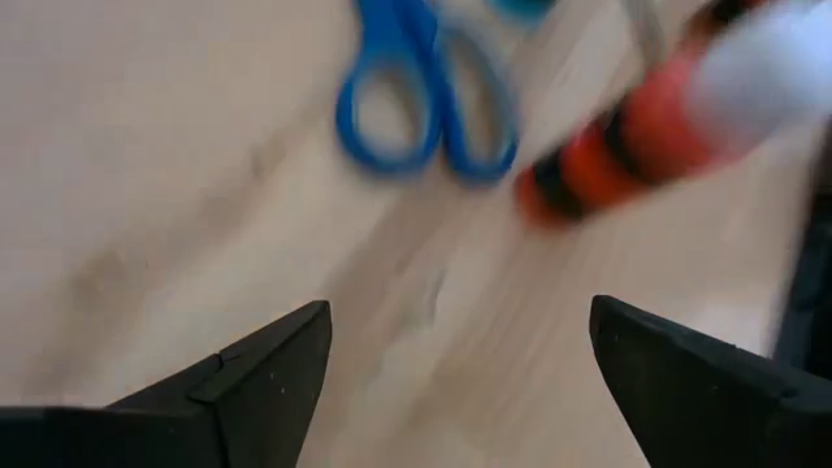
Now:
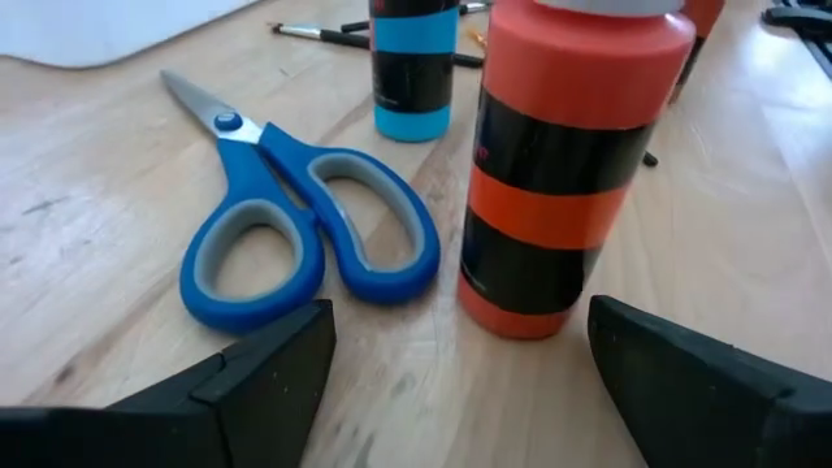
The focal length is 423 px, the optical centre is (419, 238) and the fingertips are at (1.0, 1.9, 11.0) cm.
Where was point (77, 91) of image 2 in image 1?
out of view
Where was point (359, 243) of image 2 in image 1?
[465, 132]
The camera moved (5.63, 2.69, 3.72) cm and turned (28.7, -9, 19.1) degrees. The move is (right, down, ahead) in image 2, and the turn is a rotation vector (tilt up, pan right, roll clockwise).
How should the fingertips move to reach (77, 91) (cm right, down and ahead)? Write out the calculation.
In image 1: out of view, so can't triangulate
Depth ≈ 17.7 cm
Right of the camera ≈ -14.5 cm
Down from the camera ≈ -6.2 cm
From the fingertips = (right, down, depth) - fingertips = (-14.5, -6.2, 17.7) - (1.0, 1.9, 11.0) = (-15.5, -8.1, 6.7) cm
Between the fingers? no
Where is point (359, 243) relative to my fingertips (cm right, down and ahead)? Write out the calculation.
In image 1: (465, 132)
Lens distortion: small
With the camera's turn undone = (465, 132) rotated by (-28.7, 9, -19.1) degrees = (531, 324)
Disparity in x = 531 - 359 = 172 px
Pixels from centre = 531 - 419 = 112 px
Depth = (focal length × move right - pixels from centre × move ahead) / disparity = (423 × 5.63 - 112 × 3.72) / 172 = (2381.49 - 416.64) / 172 = 1964.85 / 172 = 11.4 cm
Right of the camera = (x - centre x) × depth / focal length = (359 - 419) × 11.4 / 423 = -1.6 cm
Down from the camera = (y - centre y) × depth / focal length = (243 - 238) × 11.4 / 423 = 0.1 cm
From the fingertips = (right, down, depth) - fingertips = (-1.6, 0.1, 11.4) - (1.0, 1.9, 11.0) = (-2.6, -1.8, 0.4) cm
Between the fingers? maybe
